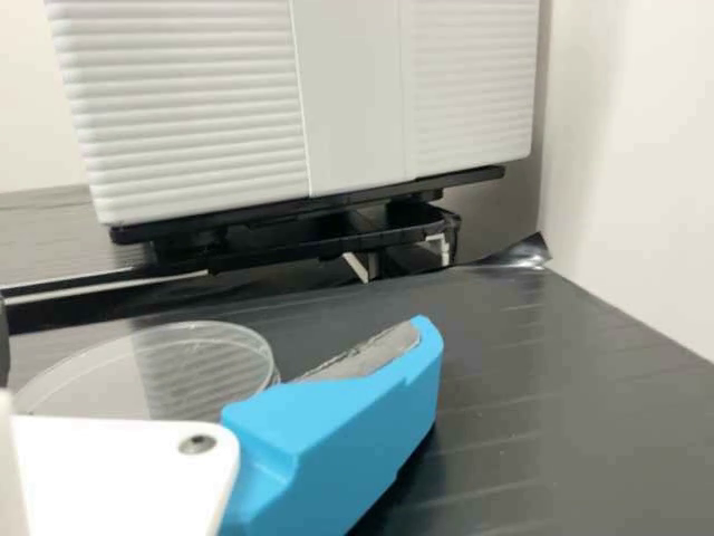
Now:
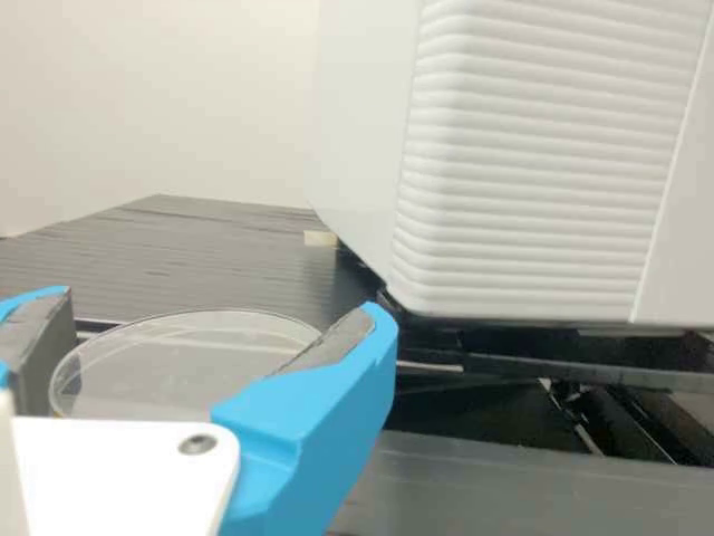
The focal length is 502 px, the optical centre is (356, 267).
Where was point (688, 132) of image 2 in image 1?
[297, 22]
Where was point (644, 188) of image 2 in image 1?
[277, 77]
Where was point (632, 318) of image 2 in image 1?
[310, 191]
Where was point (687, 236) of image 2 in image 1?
[330, 113]
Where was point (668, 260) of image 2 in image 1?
[322, 137]
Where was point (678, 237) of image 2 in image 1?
[323, 115]
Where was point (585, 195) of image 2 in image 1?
[227, 93]
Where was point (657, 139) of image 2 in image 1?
[272, 32]
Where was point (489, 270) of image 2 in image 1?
[166, 174]
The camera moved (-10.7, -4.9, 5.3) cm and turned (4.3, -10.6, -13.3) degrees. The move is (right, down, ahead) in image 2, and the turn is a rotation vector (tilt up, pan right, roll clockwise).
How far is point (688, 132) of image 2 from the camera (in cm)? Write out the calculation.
In image 1: (297, 22)
Lens distortion: small
Corrected for the turn = (297, 22) rotated by (-4.3, 10.6, 13.3) degrees = (442, 70)
Disparity in x = 442 - 688 = -246 px
Pixels from centre = 442 - 356 = 86 px
Depth = (focal length × move right - pixels from centre × move ahead) / disparity = (502 × (-10.7) - 86 × 5.3) / (-246) = (-5371.4 - 455.8) / (-246) = -5827.2 / (-246) = 23.7 cm
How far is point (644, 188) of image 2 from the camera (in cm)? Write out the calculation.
In image 1: (277, 77)
Lens distortion: small
Corrected for the turn = (277, 77) rotated by (-4.3, 10.6, 13.3) degrees = (411, 117)
Disparity in x = 411 - 644 = -233 px
Pixels from centre = 411 - 356 = 55 px
Depth = (focal length × move right - pixels from centre × move ahead) / disparity = (502 × (-10.7) - 55 × 5.3) / (-233) = (-5371.4 - 291.5) / (-233) = -5662.9 / (-233) = 24.3 cm
